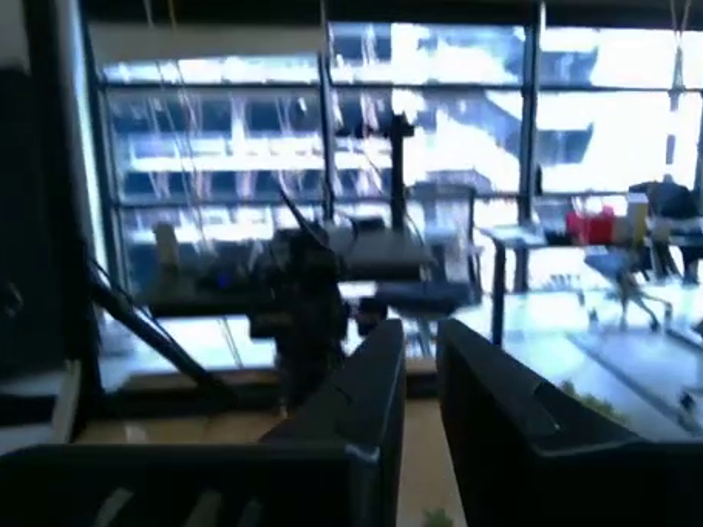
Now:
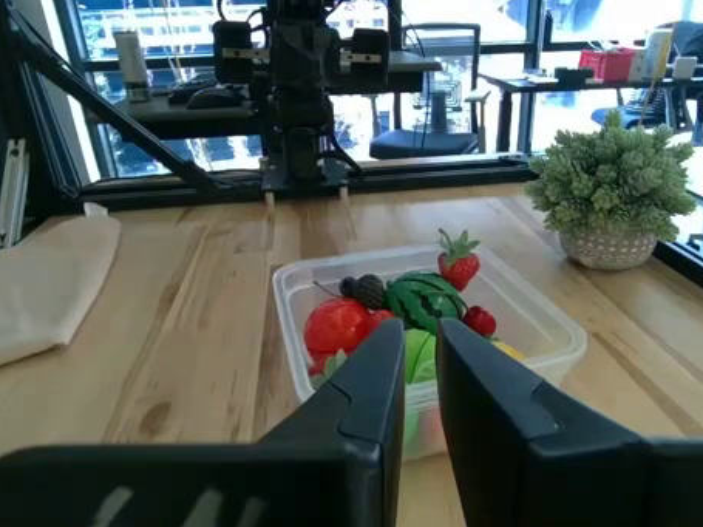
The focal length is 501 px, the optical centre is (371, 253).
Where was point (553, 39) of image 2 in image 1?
[544, 189]
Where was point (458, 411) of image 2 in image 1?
on the gripper
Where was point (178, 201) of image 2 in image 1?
[203, 410]
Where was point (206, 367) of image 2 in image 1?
out of view
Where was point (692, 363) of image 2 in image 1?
out of view
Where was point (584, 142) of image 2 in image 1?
hidden
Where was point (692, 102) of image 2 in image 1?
[676, 249]
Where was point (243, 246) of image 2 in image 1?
hidden
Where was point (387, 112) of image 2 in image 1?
hidden
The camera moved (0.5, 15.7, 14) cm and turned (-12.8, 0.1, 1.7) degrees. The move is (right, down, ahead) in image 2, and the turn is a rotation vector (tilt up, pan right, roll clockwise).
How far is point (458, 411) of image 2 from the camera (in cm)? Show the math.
In image 1: it moves with the camera, so can't triangulate
Estimated depth ≈ 8.6 cm
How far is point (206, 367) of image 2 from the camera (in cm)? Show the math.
In image 1: out of view, so can't triangulate
Estimated depth ≈ 40.8 cm
